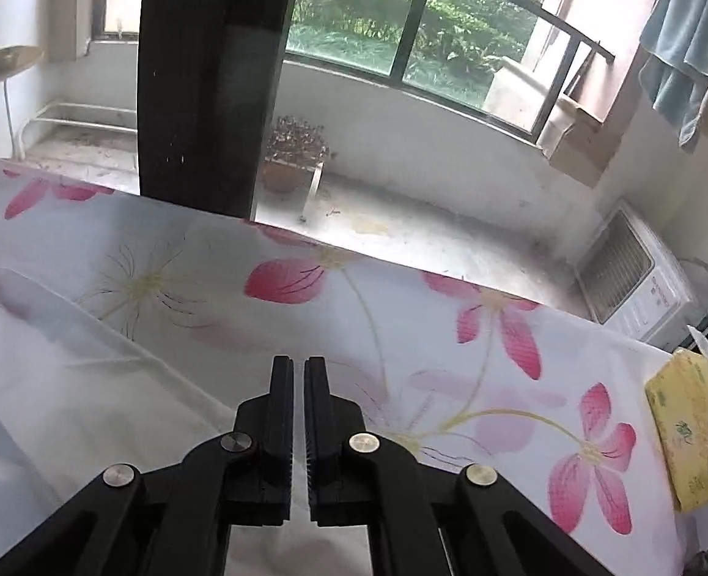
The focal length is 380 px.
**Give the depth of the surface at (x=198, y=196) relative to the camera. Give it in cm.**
About 29.3 centimeters

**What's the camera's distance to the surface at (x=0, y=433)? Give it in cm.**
About 10.0 centimeters

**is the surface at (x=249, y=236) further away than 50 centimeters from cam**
No

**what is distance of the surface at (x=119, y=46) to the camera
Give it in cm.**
About 120.9 centimeters

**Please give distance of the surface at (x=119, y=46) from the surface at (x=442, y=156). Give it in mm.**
About 1593 millimeters

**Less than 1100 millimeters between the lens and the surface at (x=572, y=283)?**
No

